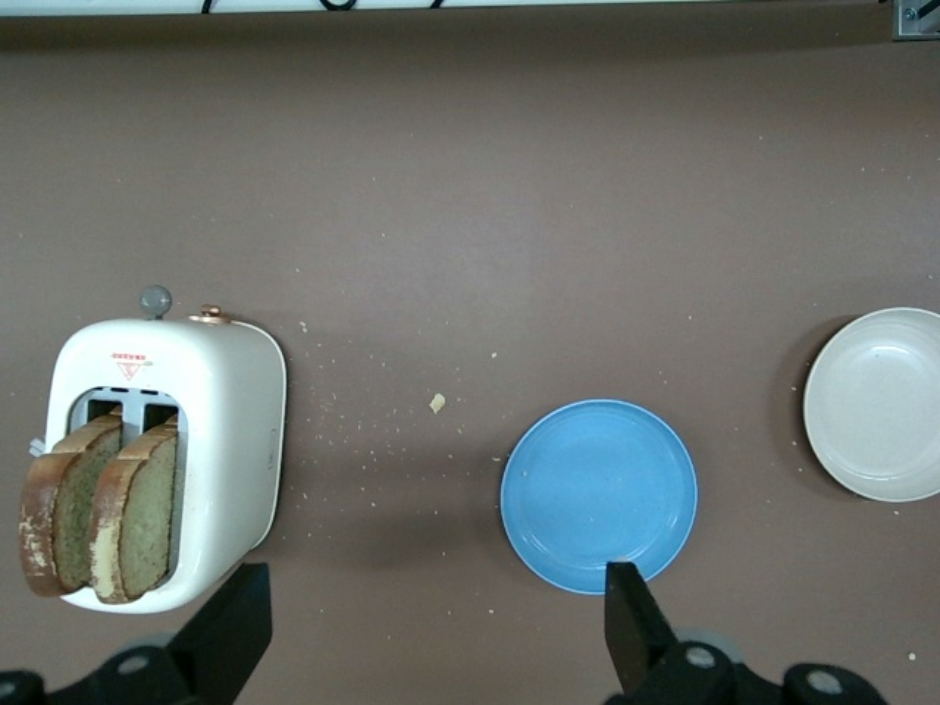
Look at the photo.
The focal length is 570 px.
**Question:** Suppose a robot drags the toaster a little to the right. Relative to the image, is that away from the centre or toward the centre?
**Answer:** Toward the centre

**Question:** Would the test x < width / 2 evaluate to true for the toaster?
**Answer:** Yes

